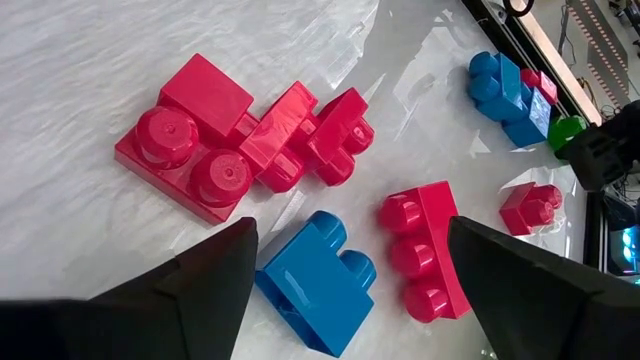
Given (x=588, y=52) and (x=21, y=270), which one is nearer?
(x=21, y=270)

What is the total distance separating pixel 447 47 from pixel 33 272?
404 millimetres

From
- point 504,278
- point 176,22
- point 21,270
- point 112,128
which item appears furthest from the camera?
point 176,22

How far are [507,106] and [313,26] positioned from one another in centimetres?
23.3

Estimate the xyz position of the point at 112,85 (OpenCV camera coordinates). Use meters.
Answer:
(-0.111, -0.052, 0.174)

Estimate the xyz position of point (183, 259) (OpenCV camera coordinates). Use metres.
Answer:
(-0.031, 0.018, 0.074)

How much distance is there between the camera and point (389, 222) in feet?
0.783

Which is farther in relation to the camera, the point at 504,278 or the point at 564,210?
the point at 564,210

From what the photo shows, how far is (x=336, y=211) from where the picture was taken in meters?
0.231

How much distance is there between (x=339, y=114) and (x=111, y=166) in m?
0.134

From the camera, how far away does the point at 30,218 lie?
5.62 inches

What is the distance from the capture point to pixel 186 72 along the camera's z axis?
166mm

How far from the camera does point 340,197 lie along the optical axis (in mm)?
236

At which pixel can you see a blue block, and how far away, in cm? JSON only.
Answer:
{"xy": [315, 285], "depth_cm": 17.2}

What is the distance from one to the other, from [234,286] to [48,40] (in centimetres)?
17.1

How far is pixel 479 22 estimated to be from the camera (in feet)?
1.387

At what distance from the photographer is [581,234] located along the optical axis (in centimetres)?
43.1

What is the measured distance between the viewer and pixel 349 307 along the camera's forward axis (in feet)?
0.587
